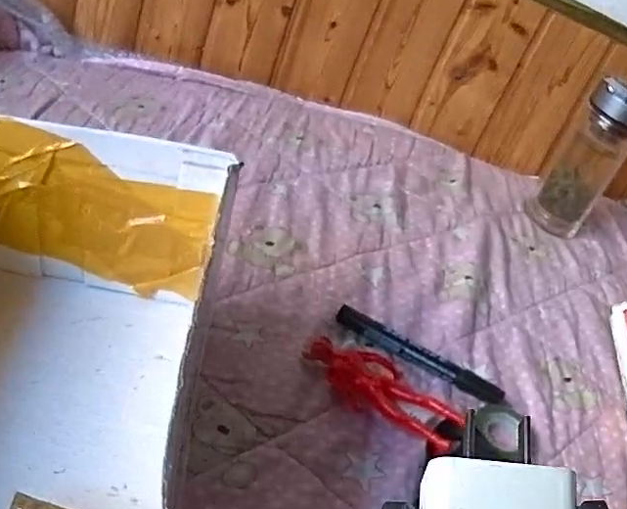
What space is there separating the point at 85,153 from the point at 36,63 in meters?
0.409

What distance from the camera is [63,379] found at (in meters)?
0.346

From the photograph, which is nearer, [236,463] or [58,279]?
[236,463]

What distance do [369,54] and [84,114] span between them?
0.329 meters

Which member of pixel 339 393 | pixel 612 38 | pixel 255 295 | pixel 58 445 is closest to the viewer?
pixel 58 445

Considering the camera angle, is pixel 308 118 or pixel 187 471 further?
pixel 308 118

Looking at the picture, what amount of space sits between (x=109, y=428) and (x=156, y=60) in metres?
0.501

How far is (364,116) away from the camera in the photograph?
0.735 m

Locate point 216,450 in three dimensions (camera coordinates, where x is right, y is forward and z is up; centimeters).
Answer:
(-6.0, 33.5, -10.9)

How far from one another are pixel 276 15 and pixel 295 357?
443 millimetres

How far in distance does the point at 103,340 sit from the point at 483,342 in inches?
11.32

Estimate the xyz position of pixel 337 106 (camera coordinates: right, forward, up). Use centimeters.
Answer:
(2.3, 73.7, 18.3)

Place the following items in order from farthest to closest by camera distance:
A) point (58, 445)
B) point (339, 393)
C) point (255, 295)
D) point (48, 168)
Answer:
point (255, 295) → point (339, 393) → point (48, 168) → point (58, 445)

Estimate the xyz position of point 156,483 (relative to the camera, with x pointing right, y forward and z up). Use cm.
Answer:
(-9.2, 31.0, -11.9)

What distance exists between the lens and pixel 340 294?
0.465 metres

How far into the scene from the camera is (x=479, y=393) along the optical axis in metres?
0.409

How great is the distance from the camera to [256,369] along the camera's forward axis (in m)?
0.390

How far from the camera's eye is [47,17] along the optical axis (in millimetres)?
666

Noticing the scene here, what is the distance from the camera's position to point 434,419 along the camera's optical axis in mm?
378

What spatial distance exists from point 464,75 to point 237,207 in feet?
1.129

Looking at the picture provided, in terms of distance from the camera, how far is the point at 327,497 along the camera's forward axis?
32.4 cm

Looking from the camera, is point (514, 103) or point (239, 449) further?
point (514, 103)

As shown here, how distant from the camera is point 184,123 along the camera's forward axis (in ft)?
2.021
